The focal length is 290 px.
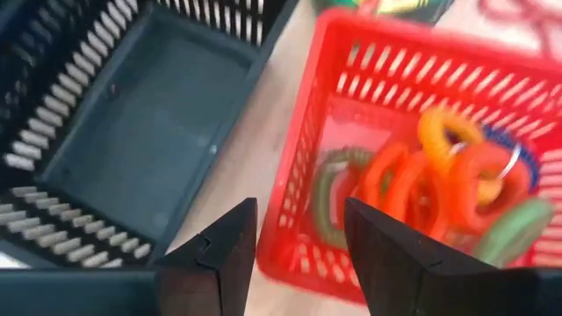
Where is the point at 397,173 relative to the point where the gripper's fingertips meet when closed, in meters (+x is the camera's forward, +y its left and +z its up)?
(0.025, -0.045, 0.012)

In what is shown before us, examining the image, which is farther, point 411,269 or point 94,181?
point 94,181

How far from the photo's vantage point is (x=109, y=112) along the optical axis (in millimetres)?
167

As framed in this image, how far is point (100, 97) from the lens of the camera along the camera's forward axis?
167mm

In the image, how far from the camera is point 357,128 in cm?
17.0

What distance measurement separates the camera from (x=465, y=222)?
12.0 cm

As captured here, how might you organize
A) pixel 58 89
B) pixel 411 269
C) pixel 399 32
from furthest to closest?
pixel 58 89, pixel 399 32, pixel 411 269

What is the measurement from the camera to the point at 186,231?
158 millimetres

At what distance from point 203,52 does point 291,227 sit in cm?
11.9

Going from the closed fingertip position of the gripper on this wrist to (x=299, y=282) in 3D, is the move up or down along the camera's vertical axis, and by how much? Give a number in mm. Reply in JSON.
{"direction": "down", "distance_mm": 25}

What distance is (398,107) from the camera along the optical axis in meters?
0.166

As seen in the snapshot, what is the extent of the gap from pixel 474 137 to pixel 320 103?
0.078 metres

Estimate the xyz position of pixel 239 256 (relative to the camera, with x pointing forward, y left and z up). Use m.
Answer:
(0.074, 0.010, -0.025)

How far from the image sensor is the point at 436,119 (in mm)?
135

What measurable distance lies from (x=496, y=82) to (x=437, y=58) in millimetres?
32

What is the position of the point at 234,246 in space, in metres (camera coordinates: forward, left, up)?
(0.069, 0.011, -0.021)

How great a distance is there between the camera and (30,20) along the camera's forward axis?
12.9cm

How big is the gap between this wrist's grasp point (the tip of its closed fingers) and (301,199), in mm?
45

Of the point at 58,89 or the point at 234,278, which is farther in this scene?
the point at 58,89

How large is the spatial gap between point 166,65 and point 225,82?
0.038 meters

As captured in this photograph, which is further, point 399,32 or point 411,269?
point 399,32

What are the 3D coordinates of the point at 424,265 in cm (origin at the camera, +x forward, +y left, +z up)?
(6.1, -3.1, -2.3)

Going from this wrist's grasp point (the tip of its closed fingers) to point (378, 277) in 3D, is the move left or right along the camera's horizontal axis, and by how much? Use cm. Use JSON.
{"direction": "right", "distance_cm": 1.8}

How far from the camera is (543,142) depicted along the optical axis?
0.156 meters

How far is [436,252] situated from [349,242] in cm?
3.7

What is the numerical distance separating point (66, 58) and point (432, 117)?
189 mm

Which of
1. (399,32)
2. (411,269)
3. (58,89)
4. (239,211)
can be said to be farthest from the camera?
(58,89)
